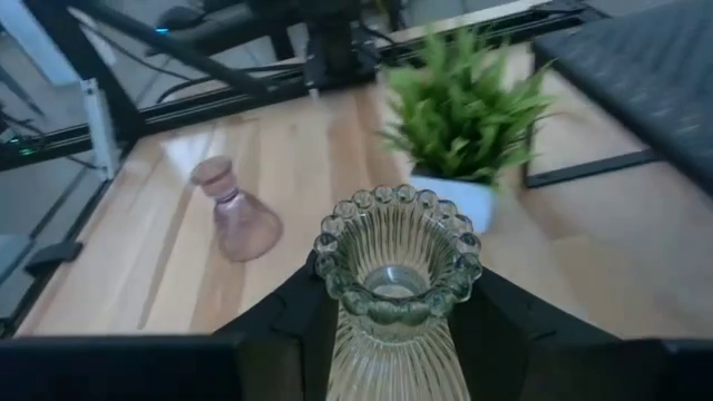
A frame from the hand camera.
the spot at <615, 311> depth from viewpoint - 23.9 cm.
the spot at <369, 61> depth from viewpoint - 54.5 cm.
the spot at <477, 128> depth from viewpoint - 23.0 cm.
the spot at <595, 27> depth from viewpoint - 24.7 cm.
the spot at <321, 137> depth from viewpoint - 46.6 cm.
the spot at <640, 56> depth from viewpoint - 21.0 cm.
